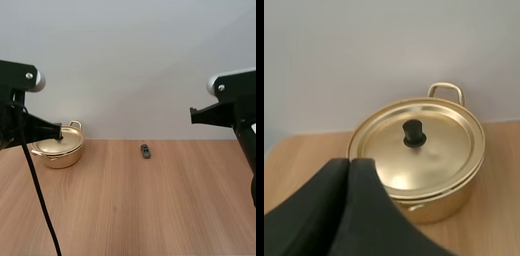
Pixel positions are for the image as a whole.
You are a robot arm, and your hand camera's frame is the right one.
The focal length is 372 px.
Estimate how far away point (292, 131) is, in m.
0.636
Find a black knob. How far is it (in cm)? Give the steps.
Position in the image: (413, 132)
Endpoints: (413, 119), (415, 147)
Size in the image = sqrt((415 - 413)**2 + (147 - 119)**2) = 28 px
Actual size ~ 3.5 cm
Distance from the camera = focal length * actual size / size in the image = 372 * 3.5 / 28 = 46.5 cm
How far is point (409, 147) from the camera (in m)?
0.446
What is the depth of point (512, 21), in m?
0.466
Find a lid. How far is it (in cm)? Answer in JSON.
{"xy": [434, 155], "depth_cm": 42.9}
